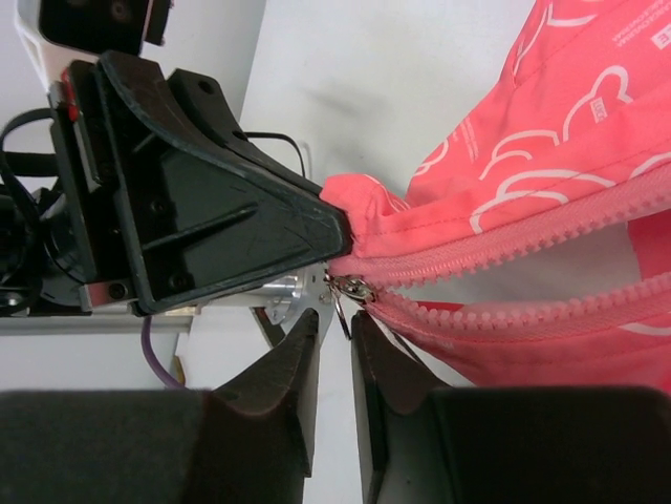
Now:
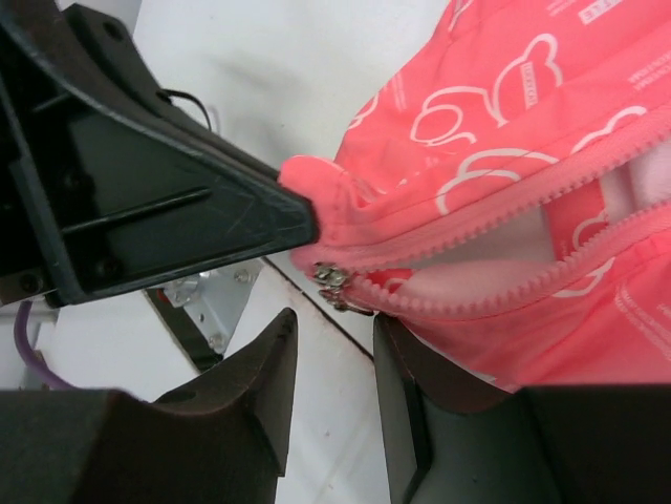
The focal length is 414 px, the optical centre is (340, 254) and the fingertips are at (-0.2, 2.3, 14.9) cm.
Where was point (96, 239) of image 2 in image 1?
[174, 257]
